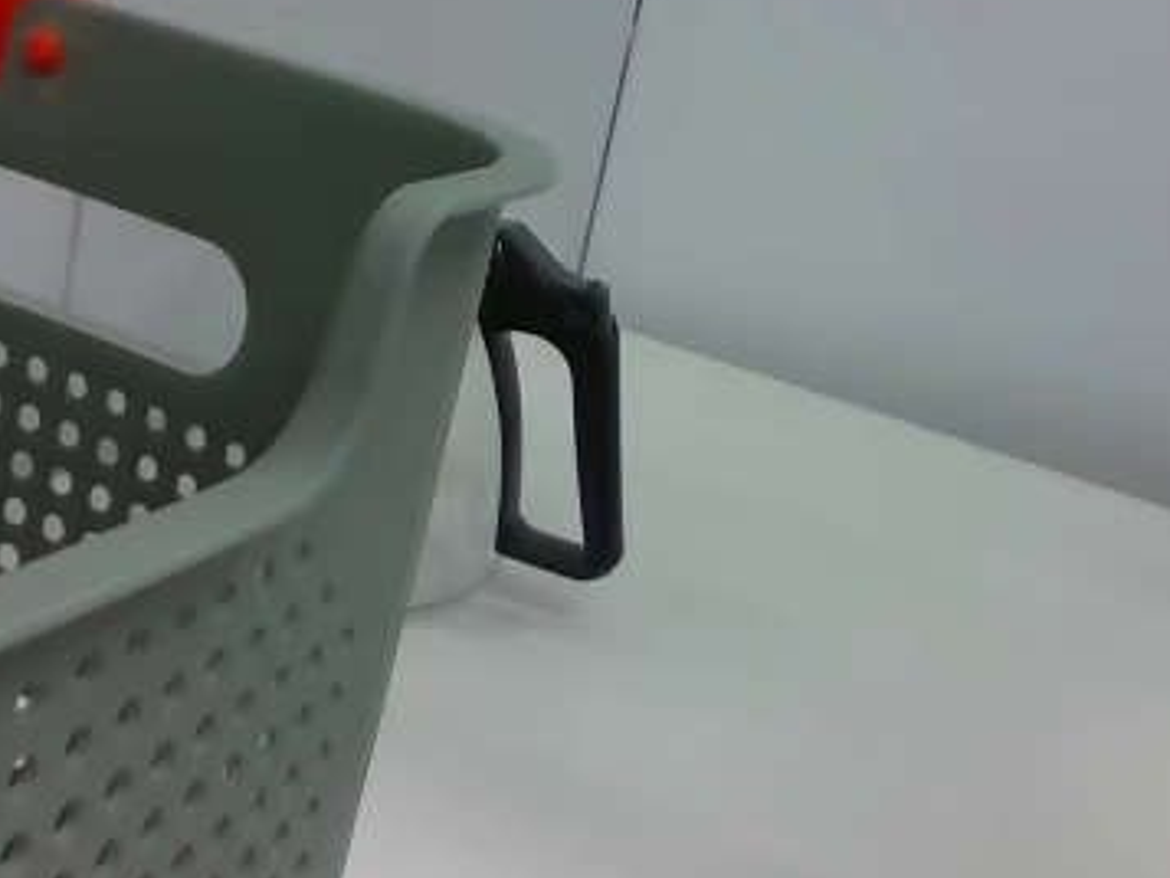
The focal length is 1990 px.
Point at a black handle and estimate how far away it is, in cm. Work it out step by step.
Location: (532, 299)
Edge pixels: (546, 249), (556, 570)
Apparent span = √((556 − 546)² + (570 − 249)²) = 321 px
Physical span ≈ 10.1 cm
Distance from the camera = focal length × physical span / apparent span = 1990 × 10.1 / 321 = 62.6 cm
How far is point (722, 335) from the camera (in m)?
0.95
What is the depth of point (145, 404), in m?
0.39
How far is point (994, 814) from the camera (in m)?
0.55
